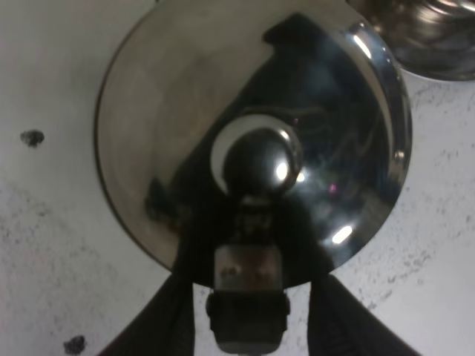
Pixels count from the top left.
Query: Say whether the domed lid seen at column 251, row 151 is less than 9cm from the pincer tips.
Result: Yes.
